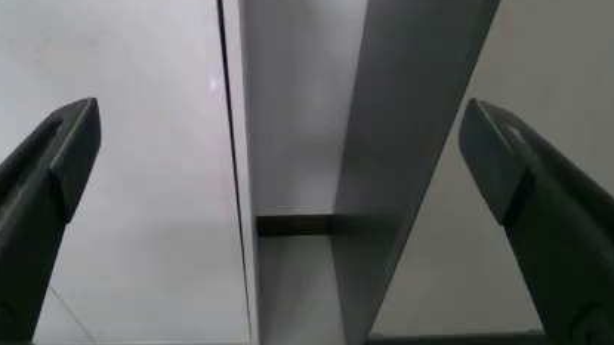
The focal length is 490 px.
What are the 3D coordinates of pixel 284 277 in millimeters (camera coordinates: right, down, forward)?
(-51, 225, 1059)

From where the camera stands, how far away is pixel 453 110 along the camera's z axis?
469 mm

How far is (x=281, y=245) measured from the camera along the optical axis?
1.092 metres

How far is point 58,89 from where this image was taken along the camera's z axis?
0.402m

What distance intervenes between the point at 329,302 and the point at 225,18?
795 mm

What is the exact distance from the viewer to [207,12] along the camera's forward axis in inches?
13.97

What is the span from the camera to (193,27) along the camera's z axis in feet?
1.199

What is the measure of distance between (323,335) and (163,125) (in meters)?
0.690

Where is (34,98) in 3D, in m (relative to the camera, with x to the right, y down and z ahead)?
(-0.246, -0.066, 0.408)

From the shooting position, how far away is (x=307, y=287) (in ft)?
3.457

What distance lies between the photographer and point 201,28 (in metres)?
0.368

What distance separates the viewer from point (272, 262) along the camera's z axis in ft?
3.512

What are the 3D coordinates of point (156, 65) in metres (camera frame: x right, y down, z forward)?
(-0.128, -0.091, 0.394)

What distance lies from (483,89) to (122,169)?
1.216 feet

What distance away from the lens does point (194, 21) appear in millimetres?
362
